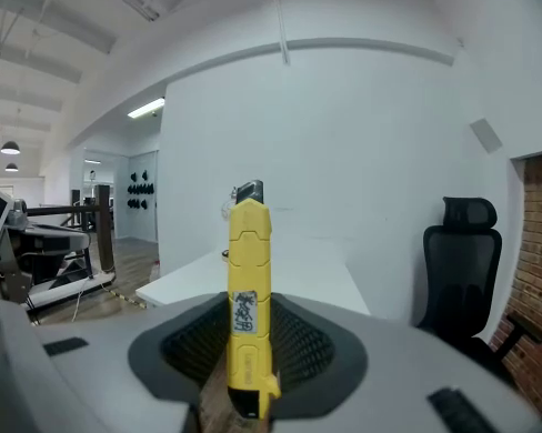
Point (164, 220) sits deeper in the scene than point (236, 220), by 105.6 cm.
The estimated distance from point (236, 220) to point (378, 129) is 106.4 cm.
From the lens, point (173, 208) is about 113.7 cm away.
